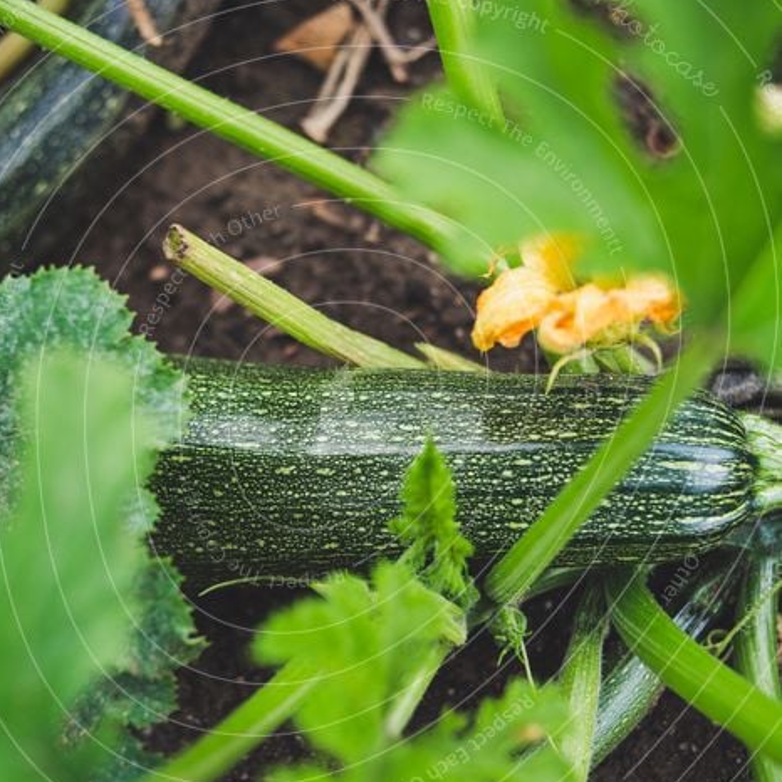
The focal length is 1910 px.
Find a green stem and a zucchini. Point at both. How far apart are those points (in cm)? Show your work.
Green stem: pixel (596, 475), depth ≈ 55.7 cm
Zucchini: pixel (492, 442), depth ≈ 64.8 cm
Offset across the image ≈ 2.5 cm
Depth offset = 64.8 - 55.7 = 9.1 cm
Total distance = √(offset across the image² + depth offset²) = √(2.5² + 9.1²) = 9.4 cm
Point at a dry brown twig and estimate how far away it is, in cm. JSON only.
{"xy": [381, 5], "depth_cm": 78.8}
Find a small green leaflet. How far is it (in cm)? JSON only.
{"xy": [358, 651], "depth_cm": 51.5}
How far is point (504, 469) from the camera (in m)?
0.646
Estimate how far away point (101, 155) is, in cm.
75.8
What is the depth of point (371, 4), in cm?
78.8
